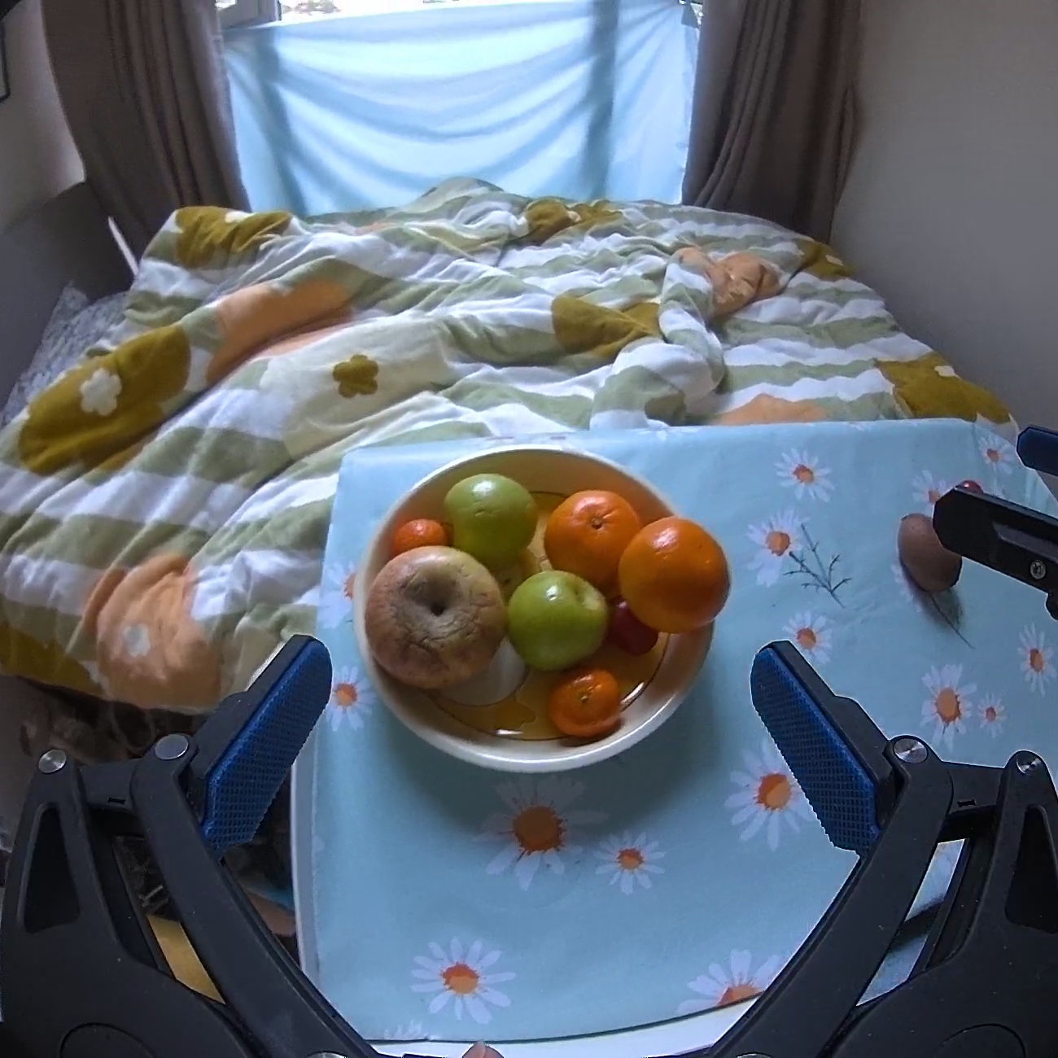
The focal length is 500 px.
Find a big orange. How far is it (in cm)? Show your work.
Pixel: (675, 582)
Endpoints: (636, 615), (713, 538)
Span in pixels = √((713 - 636)² + (615 - 538)²) = 109 px
Physical span ≈ 5.3 cm
Depth = focal length · physical span / span in pixels = 500 · 5.3 / 109 = 24.3 cm
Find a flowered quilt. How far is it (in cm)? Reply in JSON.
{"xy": [133, 545], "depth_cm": 49.8}
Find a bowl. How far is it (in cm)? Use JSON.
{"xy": [662, 677], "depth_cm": 25.4}
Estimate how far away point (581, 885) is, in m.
0.200
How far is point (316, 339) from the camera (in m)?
0.677
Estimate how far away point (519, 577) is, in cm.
30.3
